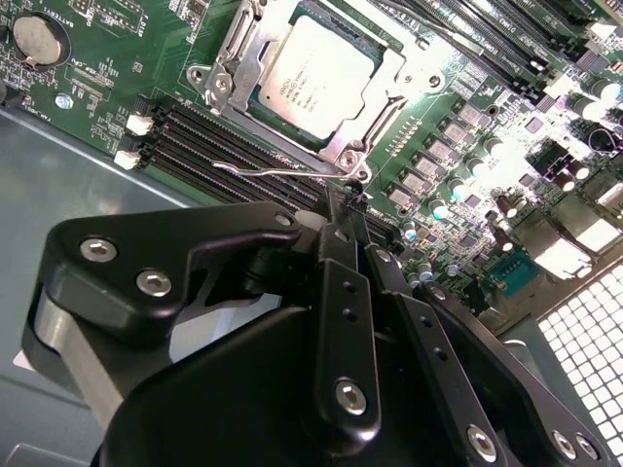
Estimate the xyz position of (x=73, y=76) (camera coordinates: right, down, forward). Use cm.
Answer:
(-11.3, -7.4, 18.2)

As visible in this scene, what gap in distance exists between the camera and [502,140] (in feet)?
0.616

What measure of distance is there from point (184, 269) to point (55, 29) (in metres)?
0.158

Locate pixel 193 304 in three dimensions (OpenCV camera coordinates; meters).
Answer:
(-0.028, 0.017, 0.092)

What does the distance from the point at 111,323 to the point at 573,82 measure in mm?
186

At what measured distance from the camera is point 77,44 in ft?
0.570

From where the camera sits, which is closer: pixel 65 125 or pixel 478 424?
pixel 478 424

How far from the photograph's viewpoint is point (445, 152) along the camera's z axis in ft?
0.610

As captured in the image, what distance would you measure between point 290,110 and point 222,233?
0.102 metres

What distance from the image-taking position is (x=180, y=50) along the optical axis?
0.568 feet

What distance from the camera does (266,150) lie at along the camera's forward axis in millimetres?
196

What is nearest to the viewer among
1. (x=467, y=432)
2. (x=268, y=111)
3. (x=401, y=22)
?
(x=467, y=432)

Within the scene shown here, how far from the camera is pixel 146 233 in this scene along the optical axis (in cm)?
8.2

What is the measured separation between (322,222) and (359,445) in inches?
3.26

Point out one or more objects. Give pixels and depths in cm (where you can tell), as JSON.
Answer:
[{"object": "thin wire locking lever", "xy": [273, 171]}, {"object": "cpu cover", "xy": [233, 67], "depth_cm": 17.3}]

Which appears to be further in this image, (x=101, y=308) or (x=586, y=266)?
(x=586, y=266)

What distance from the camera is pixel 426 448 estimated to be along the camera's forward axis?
68 millimetres

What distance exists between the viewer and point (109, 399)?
6.3 cm
